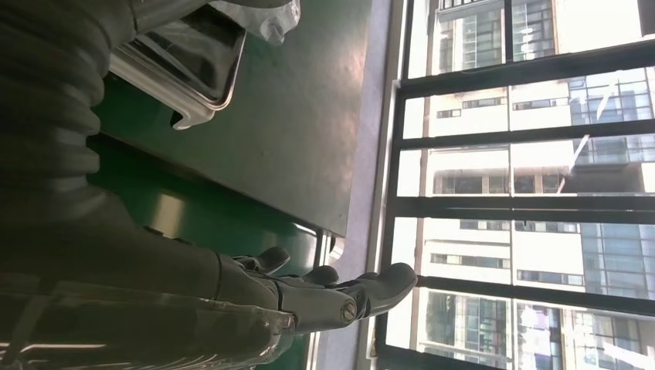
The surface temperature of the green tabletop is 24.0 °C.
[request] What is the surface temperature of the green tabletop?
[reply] The surface temperature of the green tabletop is 24.0 °C.
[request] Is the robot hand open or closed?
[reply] It looks open
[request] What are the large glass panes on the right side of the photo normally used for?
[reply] Letting in daylight
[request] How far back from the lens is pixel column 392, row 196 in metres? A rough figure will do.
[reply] 2.2 m
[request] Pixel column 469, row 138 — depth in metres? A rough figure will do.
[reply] 2.1 m
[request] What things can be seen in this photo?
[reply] A dark robot arm and hand, a green work surface, a pale tray-like object with a dark inside, some clear plastic, and windows with buildings outside.
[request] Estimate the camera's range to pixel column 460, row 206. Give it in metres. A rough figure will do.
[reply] 2.0 m
